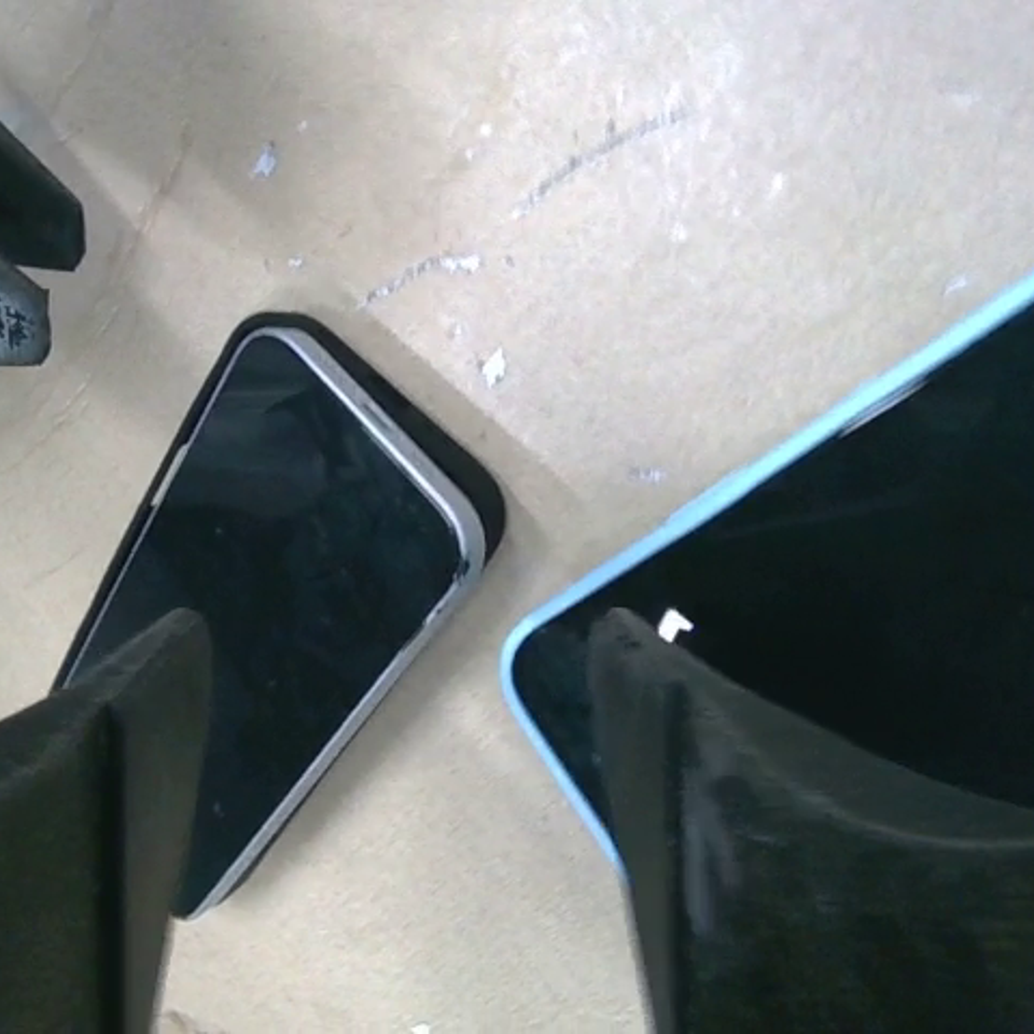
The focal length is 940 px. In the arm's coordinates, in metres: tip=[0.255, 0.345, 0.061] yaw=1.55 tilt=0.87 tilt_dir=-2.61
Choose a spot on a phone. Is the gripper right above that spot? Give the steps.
Phone: at (987, 496)
Spot straight below the gripper: (533, 568)
Gap right in the picture ~ 0.079 m
Gap up in the picture ~ 0.023 m
Picture right, in the arm's axes = (cos(yaw), sin(yaw)) = (cos(1.55), sin(1.55)) = (0.021, 1.000)
Picture up, in the arm's axes = (-sin(yaw), cos(yaw)) = (-1.000, 0.021)
Move = gap right * picture right + gap up * picture up = 0.079 * (0.021, 1.000) + 0.023 * (-1.000, 0.021) = (-0.021, 0.079) m
Goal = tip + move = (0.255, 0.345) + (-0.021, 0.079) = (0.234, 0.424) m
Length of the move = sqrt((-0.021)**2 + 0.079**2) = 0.082 m
Lined up (within 0.02 m)? 0.082 >= 0.02, so no
